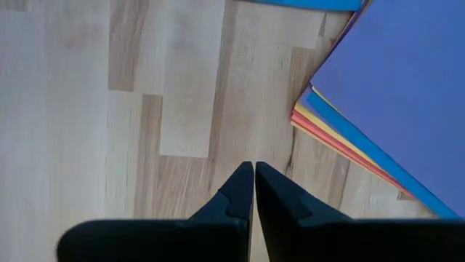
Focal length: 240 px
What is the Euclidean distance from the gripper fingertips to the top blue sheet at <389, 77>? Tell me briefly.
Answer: Approximately 8.0 inches.
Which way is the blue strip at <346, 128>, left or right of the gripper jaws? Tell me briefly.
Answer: Right!
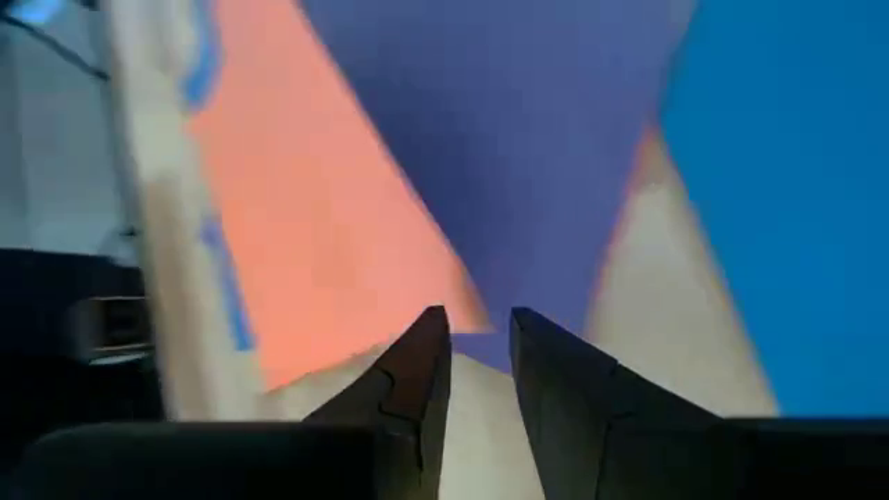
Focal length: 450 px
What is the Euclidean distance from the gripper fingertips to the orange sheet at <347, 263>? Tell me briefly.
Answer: Approximately 8.5 inches.
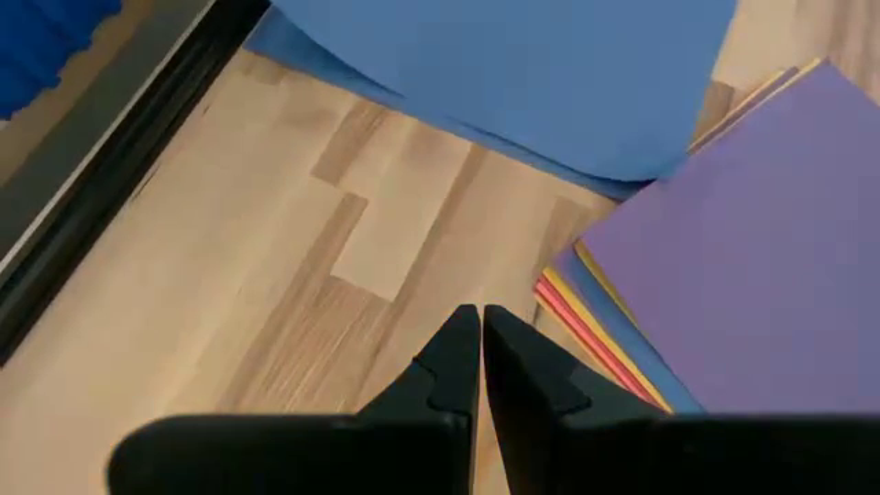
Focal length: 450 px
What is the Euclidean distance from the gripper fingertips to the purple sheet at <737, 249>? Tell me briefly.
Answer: Approximately 9.8 inches.
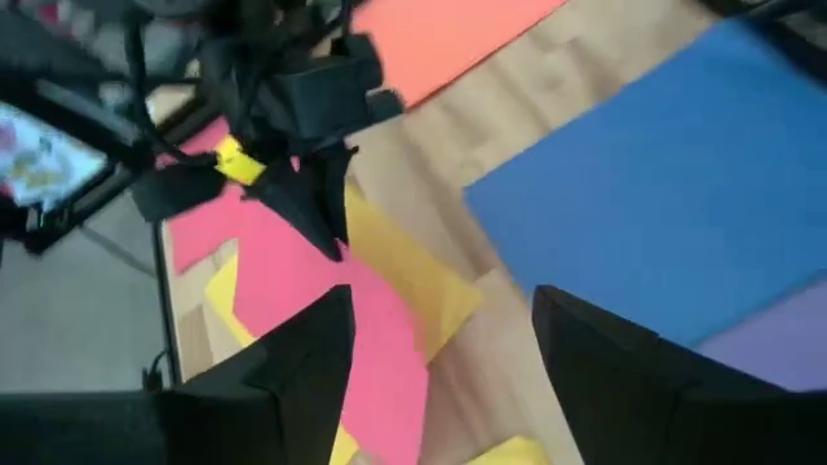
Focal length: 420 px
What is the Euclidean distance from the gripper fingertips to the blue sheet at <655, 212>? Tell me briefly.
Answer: Approximately 13.6 inches.
